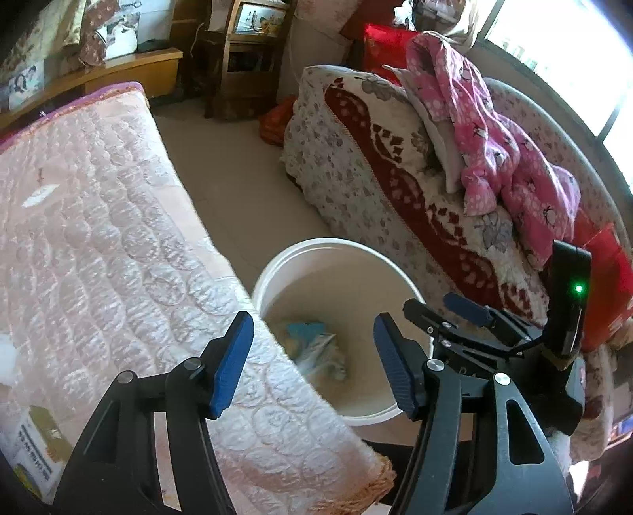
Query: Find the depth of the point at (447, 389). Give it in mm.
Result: 60 millimetres
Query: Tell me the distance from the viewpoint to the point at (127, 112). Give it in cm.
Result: 28.3 centimetres
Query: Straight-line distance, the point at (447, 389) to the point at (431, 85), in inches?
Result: 25.7 inches
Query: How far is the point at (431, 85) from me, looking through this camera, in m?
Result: 0.437 metres
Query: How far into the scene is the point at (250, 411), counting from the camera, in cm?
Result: 13.6 centimetres
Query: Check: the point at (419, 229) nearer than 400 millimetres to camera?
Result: no
